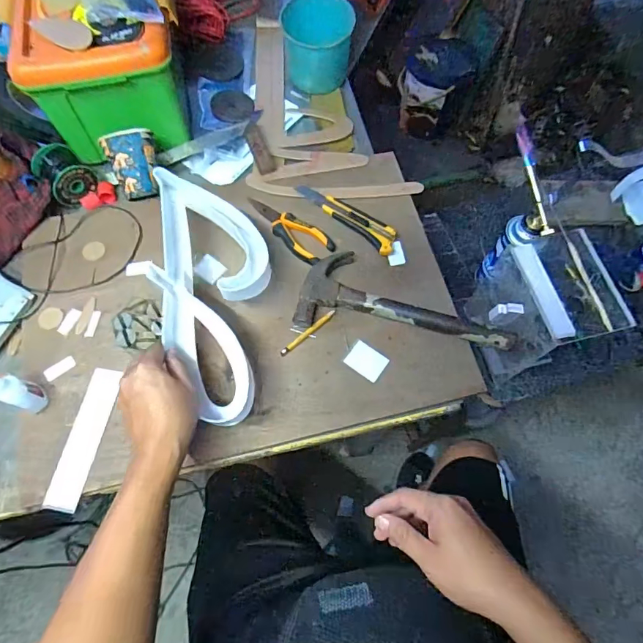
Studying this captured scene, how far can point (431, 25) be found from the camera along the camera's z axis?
4.694ft

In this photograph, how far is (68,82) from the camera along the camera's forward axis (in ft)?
1.951

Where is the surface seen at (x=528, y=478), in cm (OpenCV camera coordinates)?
(60.4, 45.9, 129.5)

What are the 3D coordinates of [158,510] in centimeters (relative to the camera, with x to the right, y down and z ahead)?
(-14.7, 17.1, 40.1)

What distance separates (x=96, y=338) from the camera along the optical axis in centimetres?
61.3

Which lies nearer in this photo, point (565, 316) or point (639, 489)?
point (565, 316)

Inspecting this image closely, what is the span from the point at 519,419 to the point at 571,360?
583mm

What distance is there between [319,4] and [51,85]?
0.431 metres

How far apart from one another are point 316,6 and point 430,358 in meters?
0.599

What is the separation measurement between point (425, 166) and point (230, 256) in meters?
1.077

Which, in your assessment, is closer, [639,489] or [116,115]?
[116,115]

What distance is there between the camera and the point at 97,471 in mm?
548

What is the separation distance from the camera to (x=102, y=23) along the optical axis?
59.7 cm

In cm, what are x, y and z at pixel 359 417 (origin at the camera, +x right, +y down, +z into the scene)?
(5.0, 12.7, 58.4)

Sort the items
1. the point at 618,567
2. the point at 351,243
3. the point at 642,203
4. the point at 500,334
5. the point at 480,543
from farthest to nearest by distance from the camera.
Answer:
the point at 618,567 > the point at 642,203 > the point at 351,243 > the point at 500,334 > the point at 480,543

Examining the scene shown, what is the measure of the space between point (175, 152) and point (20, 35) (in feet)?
0.788

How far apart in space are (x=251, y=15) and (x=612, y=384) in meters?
1.288

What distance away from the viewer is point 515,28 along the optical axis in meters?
1.290

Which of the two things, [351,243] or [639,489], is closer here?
[351,243]

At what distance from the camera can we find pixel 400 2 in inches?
58.38

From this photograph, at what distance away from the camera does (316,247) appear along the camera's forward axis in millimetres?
646

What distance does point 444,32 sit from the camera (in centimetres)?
141.0

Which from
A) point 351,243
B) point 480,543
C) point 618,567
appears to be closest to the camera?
point 480,543
